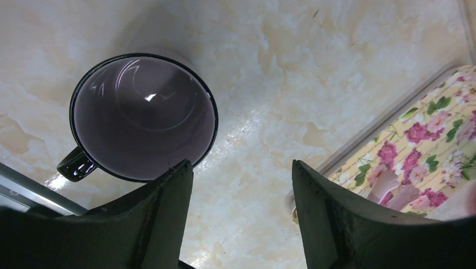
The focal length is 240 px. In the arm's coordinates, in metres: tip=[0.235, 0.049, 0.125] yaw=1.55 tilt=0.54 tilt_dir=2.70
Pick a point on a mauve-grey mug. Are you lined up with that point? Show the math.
Mauve-grey mug: at (144, 114)
Spot straight below the gripper: (216, 113)
Error right in the image ≈ -0.069 m
Error up in the image ≈ 0.005 m
Image right, in the arm's axes = (cos(yaw), sin(yaw)) = (cos(1.55), sin(1.55)) = (0.021, 1.000)
Image up, in the arm's axes = (-sin(yaw), cos(yaw)) = (-1.000, 0.021)
Move = error right * image right + error up * image up = -0.069 * (0.021, 1.000) + 0.005 * (-1.000, 0.021) = (-0.006, -0.069) m
New position = tip + move = (0.235, 0.049) + (-0.006, -0.069) = (0.229, -0.020) m
Length of the move = sqrt((-0.006)^2 + (-0.069)^2) = 0.069 m
Lined up (within 0.02 m)? 0.069 >= 0.02, so no
